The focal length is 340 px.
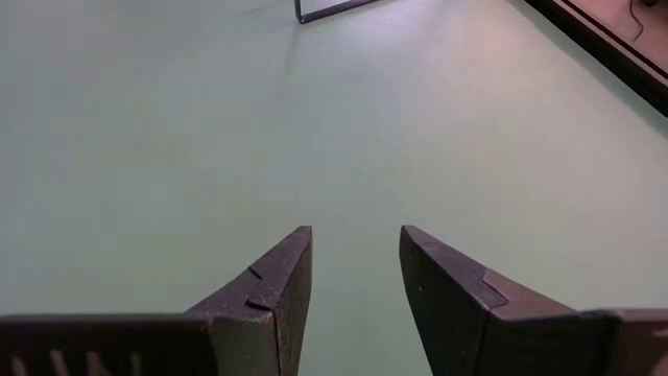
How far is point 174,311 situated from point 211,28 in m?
0.262

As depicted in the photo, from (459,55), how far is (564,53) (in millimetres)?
97

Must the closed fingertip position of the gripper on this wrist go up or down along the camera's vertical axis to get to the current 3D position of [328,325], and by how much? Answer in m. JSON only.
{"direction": "down", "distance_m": 0.060}

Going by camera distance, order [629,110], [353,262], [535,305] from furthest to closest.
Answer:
[629,110]
[353,262]
[535,305]

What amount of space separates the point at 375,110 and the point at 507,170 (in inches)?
4.35

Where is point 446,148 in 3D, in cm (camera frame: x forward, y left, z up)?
(25.7, -8.5, 3.1)

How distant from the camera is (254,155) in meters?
0.254

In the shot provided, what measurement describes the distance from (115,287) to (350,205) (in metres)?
0.156

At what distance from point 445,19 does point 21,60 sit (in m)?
0.398

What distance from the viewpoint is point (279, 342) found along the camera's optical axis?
6.1cm

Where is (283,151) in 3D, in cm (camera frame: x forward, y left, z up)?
(25.5, 3.8, 2.8)

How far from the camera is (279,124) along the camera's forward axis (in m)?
0.268

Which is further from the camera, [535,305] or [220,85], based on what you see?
[220,85]

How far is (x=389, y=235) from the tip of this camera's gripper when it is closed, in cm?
11.7

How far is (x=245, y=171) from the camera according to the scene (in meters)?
0.247

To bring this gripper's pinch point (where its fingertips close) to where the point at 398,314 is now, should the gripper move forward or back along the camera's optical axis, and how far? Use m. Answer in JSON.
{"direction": "forward", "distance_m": 0.090}

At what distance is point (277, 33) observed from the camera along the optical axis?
322 millimetres

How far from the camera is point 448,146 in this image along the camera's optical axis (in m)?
0.258

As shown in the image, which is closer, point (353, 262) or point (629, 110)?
point (353, 262)

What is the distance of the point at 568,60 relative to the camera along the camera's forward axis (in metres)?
0.304

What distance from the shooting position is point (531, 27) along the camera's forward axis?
1.069ft

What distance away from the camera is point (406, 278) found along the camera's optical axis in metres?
0.100

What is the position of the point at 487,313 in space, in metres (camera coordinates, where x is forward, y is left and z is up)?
(0.060, -0.028, -0.022)

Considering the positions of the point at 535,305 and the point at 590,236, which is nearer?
the point at 535,305

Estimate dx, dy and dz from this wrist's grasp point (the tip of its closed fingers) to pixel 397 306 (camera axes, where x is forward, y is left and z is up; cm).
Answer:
(9.2, -2.7, -5.1)

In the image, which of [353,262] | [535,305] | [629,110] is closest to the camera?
[535,305]

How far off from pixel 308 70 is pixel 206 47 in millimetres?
101
